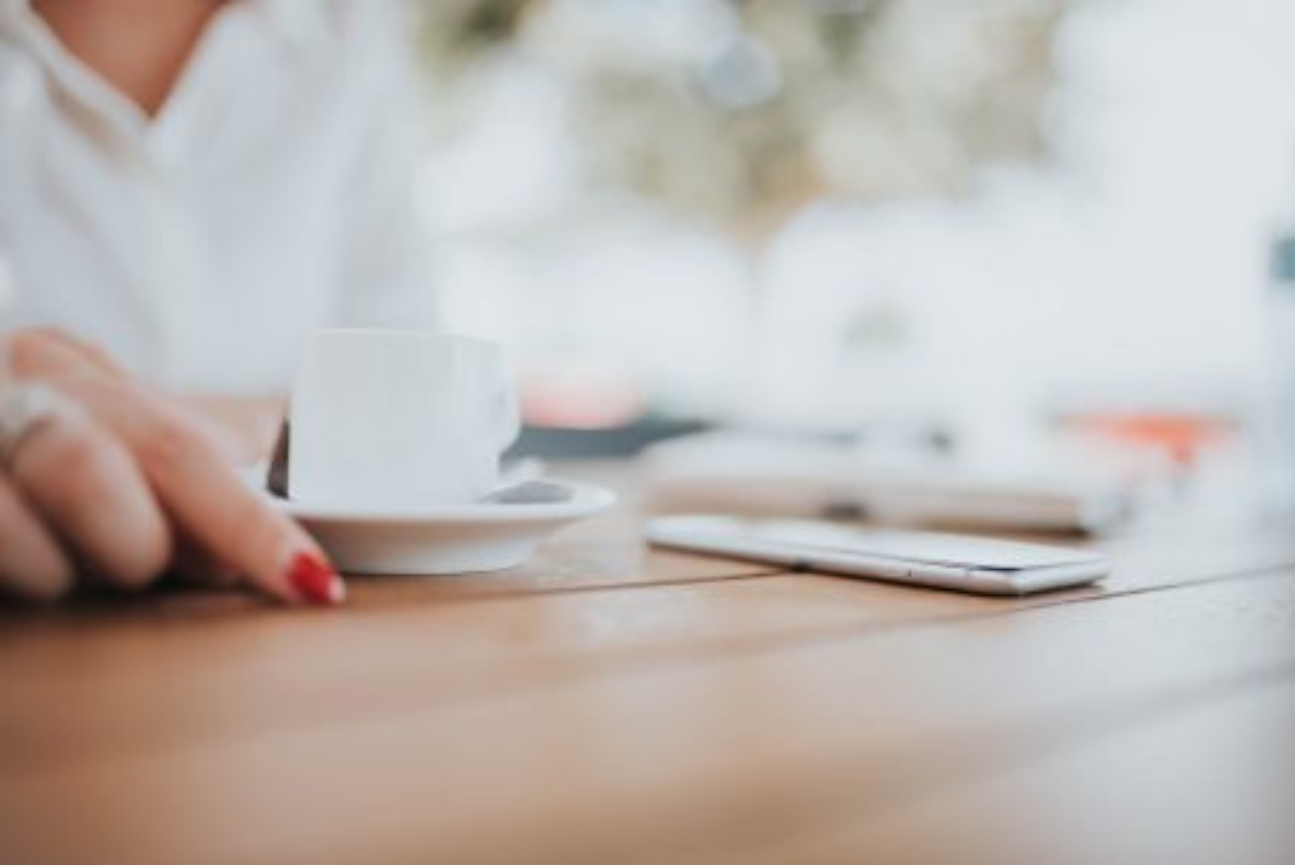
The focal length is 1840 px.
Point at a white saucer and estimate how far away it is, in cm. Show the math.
Position in the image: (442, 531)
Edges: (281, 508), (615, 500)
Span in pixels = √((615 − 281)² + (508 − 500)²) = 334 px
Actual span ≈ 10.4 cm
Depth = focal length × actual span / span in pixels = 1840 × 10.4 / 334 = 57.3 cm
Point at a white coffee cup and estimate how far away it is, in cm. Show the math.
Position in the image: (399, 419)
Edges: (292, 433), (514, 405)
Span in pixels = √((514 − 292)² + (433 − 405)²) = 224 px
Actual span ≈ 7.1 cm
Depth = focal length × actual span / span in pixels = 1840 × 7.1 / 224 = 58.3 cm
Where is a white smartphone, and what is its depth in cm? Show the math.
Position in the image: (884, 552)
Edges: (647, 529), (1103, 575)
Span in pixels = √((1103 − 647)² + (575 − 529)²) = 458 px
Actual span ≈ 15.3 cm
Depth = focal length × actual span / span in pixels = 1840 × 15.3 / 458 = 61.5 cm
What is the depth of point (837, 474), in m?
0.89
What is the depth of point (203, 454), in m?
0.50
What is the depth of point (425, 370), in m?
0.58
